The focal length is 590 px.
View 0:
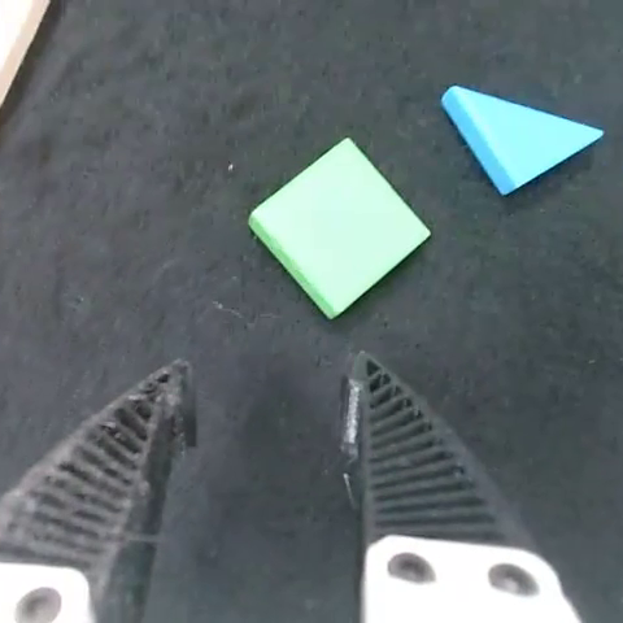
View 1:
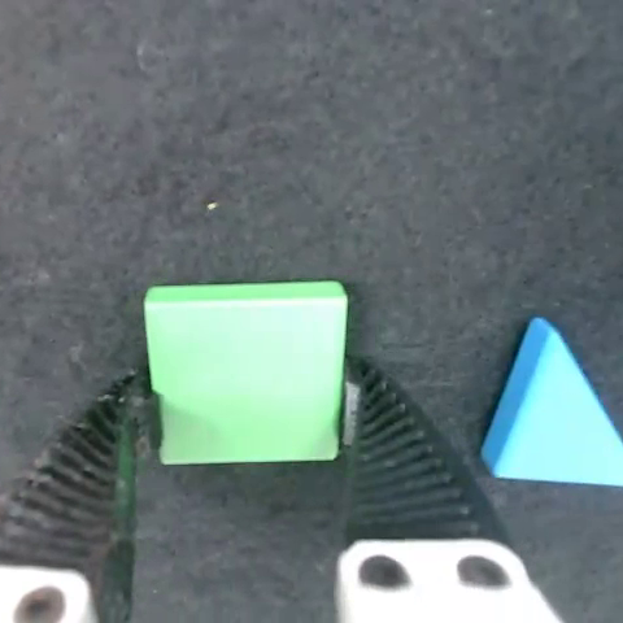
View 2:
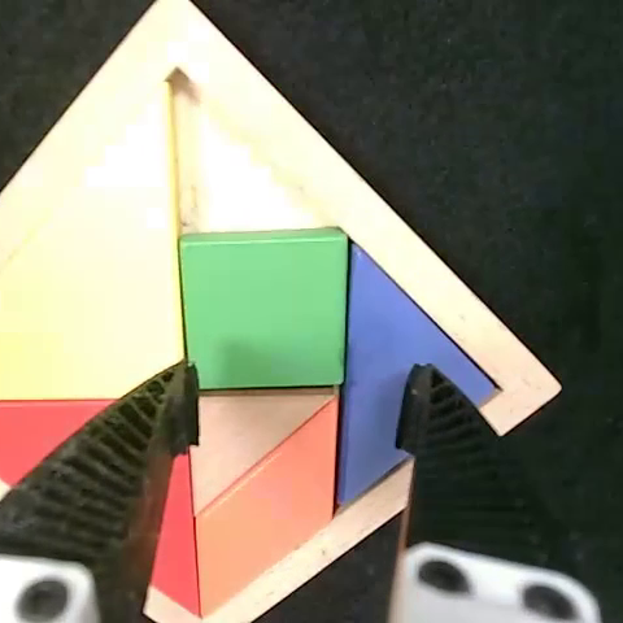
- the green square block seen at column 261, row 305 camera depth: 5.4 inches
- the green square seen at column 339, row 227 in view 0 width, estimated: 1.4 inches
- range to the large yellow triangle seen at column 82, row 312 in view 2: 5.4 inches
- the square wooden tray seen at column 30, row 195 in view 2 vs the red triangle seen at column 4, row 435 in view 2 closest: the square wooden tray
